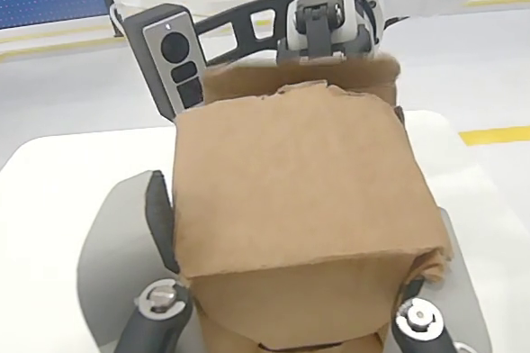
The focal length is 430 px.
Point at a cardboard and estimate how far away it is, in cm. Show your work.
Location: (308, 215)
Opposite edges: (176, 249), (448, 236)
Apparent size = sqrt((448 - 176)^2 + (249 - 236)^2) = 272 px
Actual size: about 6.7 cm
Distance = focal length * actual size / apparent size = 430 * 6.7 / 272 = 10.6 cm
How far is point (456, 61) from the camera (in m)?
2.166
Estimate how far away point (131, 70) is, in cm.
235.9
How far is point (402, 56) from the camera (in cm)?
229.2
